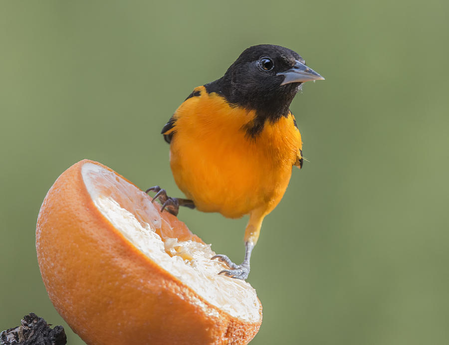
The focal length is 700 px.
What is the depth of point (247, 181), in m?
0.231
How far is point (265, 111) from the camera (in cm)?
22.4
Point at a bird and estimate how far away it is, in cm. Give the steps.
Position in the image: (238, 142)
Edge pixels: (212, 258), (270, 44)
Size in pixels = √((270 - 212)² + (258 - 44)²) = 222 px
Physical size ≈ 7.3 cm
Distance from the camera = focal length · physical size / size in pixels = 700 · 7.3 / 222 = 23.0 cm
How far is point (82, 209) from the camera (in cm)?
16.1
